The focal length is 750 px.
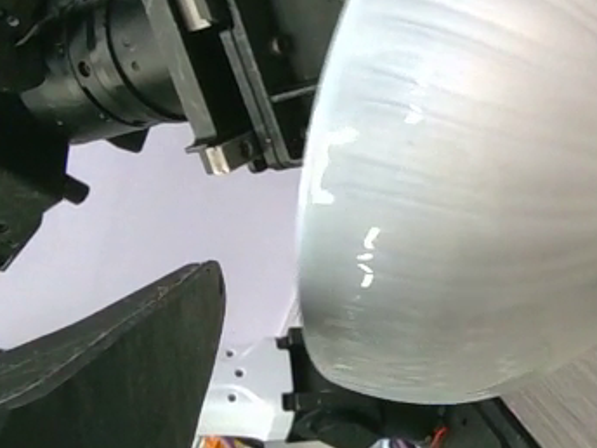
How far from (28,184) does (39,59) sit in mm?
53

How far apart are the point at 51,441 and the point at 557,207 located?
0.279 ft

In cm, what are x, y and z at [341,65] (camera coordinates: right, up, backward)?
(0.8, 2.7, -12.9)

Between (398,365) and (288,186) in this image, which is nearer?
(398,365)

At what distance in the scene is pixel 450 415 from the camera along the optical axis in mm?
611

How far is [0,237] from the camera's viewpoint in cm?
35.1

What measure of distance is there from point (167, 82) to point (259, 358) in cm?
33.6

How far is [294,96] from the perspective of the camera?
243mm

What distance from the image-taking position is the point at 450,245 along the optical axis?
0.13m

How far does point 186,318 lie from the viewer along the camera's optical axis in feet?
0.45

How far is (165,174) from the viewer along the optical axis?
823 mm

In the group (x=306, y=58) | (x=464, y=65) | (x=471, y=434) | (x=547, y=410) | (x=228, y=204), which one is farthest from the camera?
(x=228, y=204)

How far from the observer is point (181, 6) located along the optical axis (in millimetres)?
238

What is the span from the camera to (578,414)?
49.6 centimetres

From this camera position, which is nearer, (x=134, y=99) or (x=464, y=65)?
(x=464, y=65)

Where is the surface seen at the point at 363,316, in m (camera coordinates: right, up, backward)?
(0.012, -0.017, -0.136)

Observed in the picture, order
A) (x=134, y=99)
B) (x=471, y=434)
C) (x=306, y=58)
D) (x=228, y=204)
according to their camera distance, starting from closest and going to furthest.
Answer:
(x=306, y=58) → (x=134, y=99) → (x=471, y=434) → (x=228, y=204)

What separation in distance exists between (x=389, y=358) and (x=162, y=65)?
0.527ft

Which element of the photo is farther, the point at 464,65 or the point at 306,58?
the point at 306,58

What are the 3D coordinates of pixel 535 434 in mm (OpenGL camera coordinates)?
(172, -155, -530)

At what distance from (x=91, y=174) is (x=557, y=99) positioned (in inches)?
28.27

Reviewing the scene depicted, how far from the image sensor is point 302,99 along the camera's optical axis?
0.809 feet
